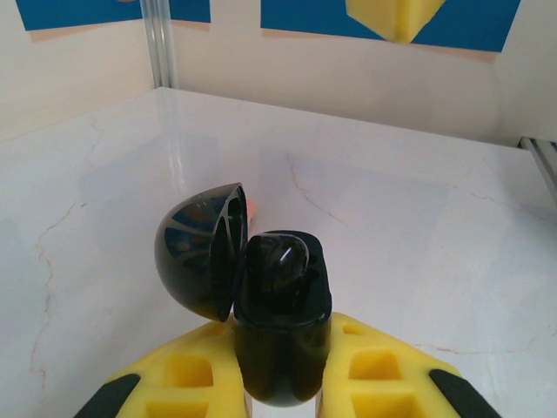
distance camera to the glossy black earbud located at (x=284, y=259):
0.067 m
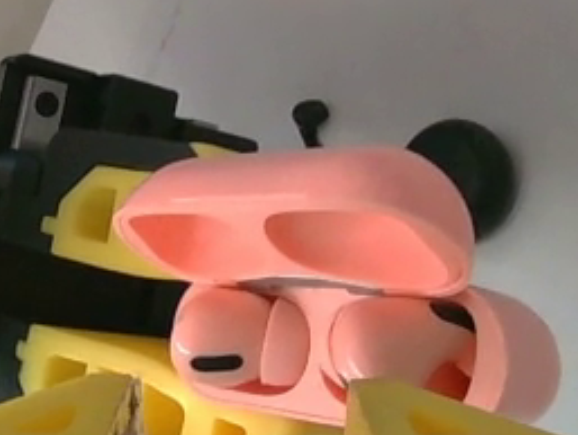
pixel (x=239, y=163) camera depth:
0.136 m
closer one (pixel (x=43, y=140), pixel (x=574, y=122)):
pixel (x=43, y=140)
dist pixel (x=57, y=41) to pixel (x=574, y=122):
0.467 m
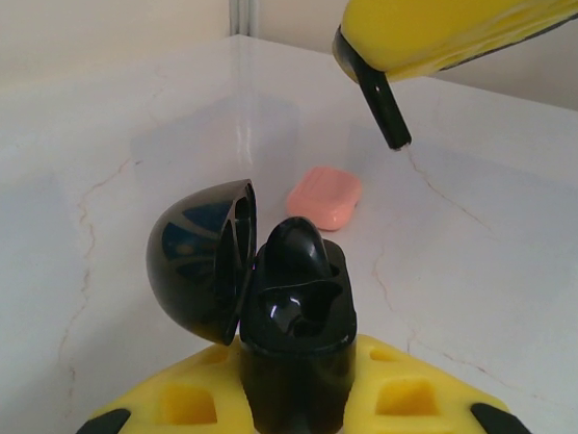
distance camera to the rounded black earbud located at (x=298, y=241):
0.085 m
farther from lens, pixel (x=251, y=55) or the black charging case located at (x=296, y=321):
pixel (x=251, y=55)
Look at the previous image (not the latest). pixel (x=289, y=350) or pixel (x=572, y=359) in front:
pixel (x=289, y=350)
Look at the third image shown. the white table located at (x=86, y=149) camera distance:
0.349 m
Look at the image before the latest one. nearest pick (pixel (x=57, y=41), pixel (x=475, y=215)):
pixel (x=475, y=215)
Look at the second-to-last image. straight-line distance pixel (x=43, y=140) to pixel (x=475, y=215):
0.169 m
